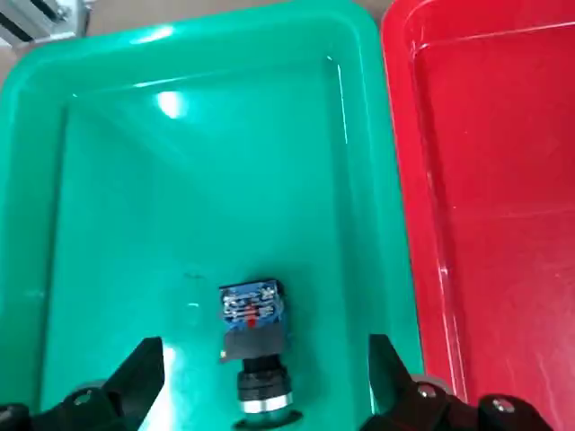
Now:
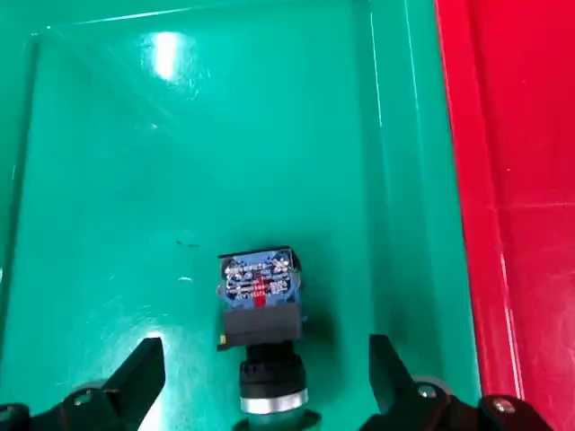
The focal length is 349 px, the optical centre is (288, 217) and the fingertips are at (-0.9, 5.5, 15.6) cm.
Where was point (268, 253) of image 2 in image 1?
[257, 284]
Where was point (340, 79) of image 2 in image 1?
[315, 131]
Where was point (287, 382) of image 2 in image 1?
[276, 387]
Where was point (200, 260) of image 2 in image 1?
[205, 289]
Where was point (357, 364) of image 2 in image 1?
[333, 372]
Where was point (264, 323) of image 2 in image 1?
[255, 340]
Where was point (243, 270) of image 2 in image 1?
[237, 298]
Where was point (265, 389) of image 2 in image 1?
[257, 393]
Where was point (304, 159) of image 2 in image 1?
[286, 201]
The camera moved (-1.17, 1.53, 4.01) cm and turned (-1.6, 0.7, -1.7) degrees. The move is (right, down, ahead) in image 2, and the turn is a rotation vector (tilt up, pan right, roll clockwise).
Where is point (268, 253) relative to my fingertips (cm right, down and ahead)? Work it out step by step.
Same point in image 1: (257, 284)
Lens distortion: small
With the camera's turn undone = (257, 284) rotated by (1.6, -0.7, 1.7) degrees = (251, 273)
Parallax in y = 273 − 253 = 20 px
Pixels from centre = 273 − 217 = 56 px
Depth = (focal length × move down − pixels from centre × move ahead) ÷ parallax = (349 × 1.53 − 56 × 4.01) ÷ 20 = (533.97 − 224.56) ÷ 20 = 309.41 ÷ 20 = 15.5 cm
Right of the camera = (x − centre x) × depth ÷ focal length = (268 − 288) × 15.5 ÷ 349 = -0.9 cm
Down from the camera = (y − centre y) × depth ÷ focal length = (253 − 217) × 15.5 ÷ 349 = 1.6 cm
Offset = (right, down, depth) − fingertips = (-0.9, 1.6, 15.5) − (-0.9, 5.5, 15.6) = (0.0, -3.9, -0.1) cm
Is that point where the fingertips would close? no
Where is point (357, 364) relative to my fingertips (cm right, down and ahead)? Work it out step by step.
Same point in image 1: (333, 372)
Lens distortion: small
With the camera's turn undone = (333, 372) rotated by (1.6, -0.7, 1.7) degrees = (324, 361)
Parallax in x = 324 − 357 = -33 px
Pixels from centre = 324 − 288 = 36 px
Depth = (focal length × move right − pixels from centre × move ahead) ÷ parallax = (349 × (-1.17) − 36 × 4.01) ÷ (-33) = (-408.33 − 144.36) ÷ (-33) = -552.69 ÷ (-33) = 16.7 cm
Right of the camera = (x − centre x) × depth ÷ focal length = (357 − 288) × 16.7 ÷ 349 = 3.3 cm
Down from the camera = (y − centre y) × depth ÷ focal length = (364 − 217) × 16.7 ÷ 349 = 7.0 cm
Offset = (right, down, depth) − fingertips = (3.3, 7.0, 16.7) − (-0.9, 5.5, 15.6) = (4.2, 1.5, 1.1) cm
Is that point where the fingertips would close? maybe
